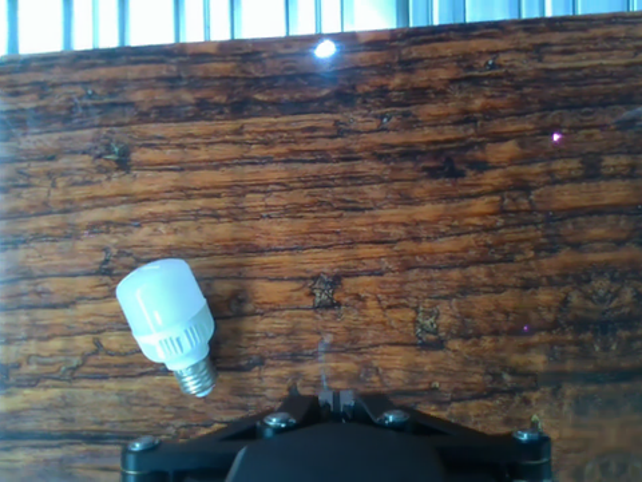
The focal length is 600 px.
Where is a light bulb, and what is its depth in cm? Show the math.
Location: (159, 295)
Endpoints: (147, 265), (202, 395)
Span in the image = sqrt((202 - 147)^2 + (395 - 265)^2) = 141 px
Real span: about 9.6 cm
Depth = focal length * real span / span in the image = 600 * 9.6 / 141 = 40.9 cm
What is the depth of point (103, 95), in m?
0.433
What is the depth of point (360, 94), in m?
0.432
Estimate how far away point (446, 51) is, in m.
0.432
